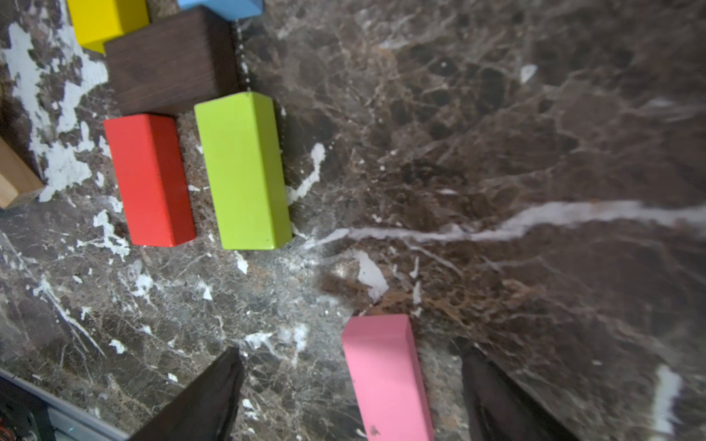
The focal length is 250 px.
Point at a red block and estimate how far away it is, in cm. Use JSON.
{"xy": [148, 179], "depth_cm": 12.0}
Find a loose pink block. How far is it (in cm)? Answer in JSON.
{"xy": [382, 374], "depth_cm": 10.6}
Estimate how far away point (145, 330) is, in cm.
17.5
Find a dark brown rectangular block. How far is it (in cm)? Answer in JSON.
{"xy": [171, 60], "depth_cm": 10.2}
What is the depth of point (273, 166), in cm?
10.6
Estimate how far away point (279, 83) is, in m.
0.11
